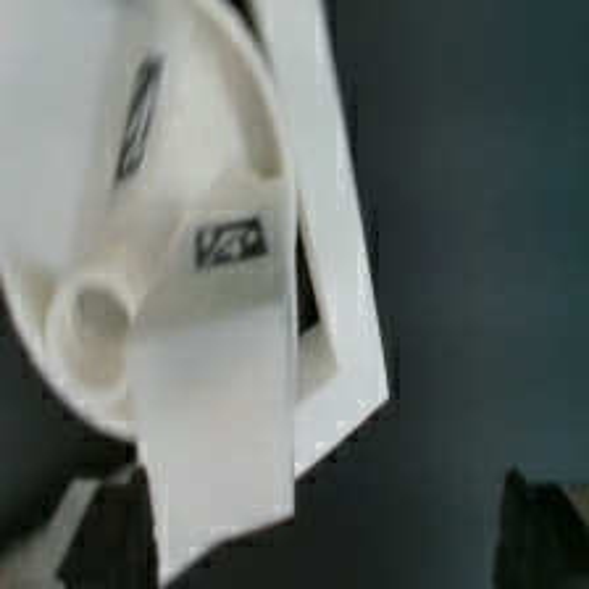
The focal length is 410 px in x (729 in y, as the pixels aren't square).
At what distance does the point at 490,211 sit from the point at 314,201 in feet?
0.360

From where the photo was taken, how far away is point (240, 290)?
0.099 m

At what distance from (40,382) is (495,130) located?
220mm

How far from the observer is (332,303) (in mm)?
172

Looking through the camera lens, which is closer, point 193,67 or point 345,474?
point 193,67

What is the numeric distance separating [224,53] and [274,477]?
95mm

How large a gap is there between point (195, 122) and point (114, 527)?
0.356 ft

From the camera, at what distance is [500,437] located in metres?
0.255

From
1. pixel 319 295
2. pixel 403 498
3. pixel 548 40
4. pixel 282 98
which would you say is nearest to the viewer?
pixel 282 98

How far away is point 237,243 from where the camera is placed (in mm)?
117

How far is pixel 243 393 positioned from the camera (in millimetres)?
97

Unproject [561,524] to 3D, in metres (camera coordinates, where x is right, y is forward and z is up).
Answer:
(0.046, 0.072, -0.023)

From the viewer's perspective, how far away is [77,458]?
19.1 centimetres

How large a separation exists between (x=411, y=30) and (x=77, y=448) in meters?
0.184

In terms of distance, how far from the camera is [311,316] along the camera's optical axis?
203 millimetres

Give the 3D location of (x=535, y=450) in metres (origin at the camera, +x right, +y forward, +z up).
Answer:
(0.150, 0.265, -0.058)

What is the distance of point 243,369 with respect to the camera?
0.313 ft

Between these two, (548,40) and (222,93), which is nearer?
(222,93)

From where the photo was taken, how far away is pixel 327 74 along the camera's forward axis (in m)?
0.149

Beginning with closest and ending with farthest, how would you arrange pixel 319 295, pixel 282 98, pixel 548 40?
pixel 282 98
pixel 319 295
pixel 548 40

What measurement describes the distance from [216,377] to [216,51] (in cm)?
8.7

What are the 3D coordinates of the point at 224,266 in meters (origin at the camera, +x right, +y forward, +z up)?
(-0.019, 0.109, 0.003)
